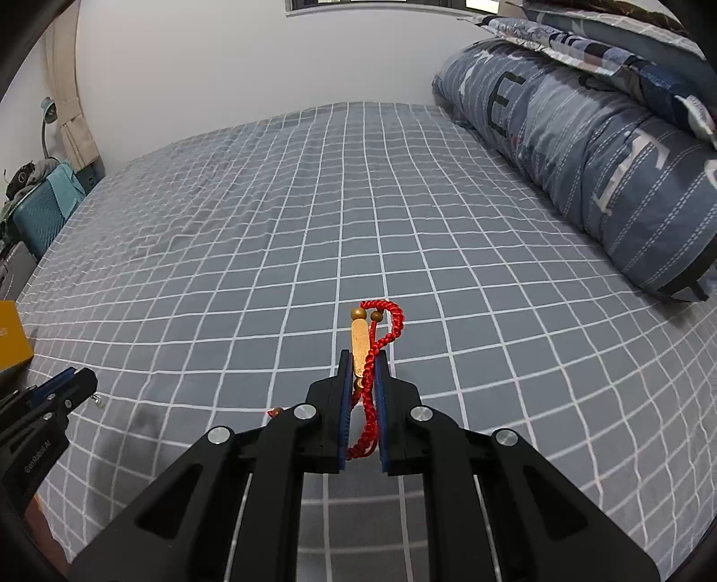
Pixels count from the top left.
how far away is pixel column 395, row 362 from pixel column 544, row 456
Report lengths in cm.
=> approximately 14.3 centimetres
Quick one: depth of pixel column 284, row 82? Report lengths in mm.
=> approximately 674 millimetres
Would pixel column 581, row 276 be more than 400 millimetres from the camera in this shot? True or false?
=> false
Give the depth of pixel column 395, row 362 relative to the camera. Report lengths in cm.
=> approximately 21.7 centimetres
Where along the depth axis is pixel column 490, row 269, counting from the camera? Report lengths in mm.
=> approximately 294 millimetres
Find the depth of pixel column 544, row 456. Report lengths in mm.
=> approximately 142 millimetres
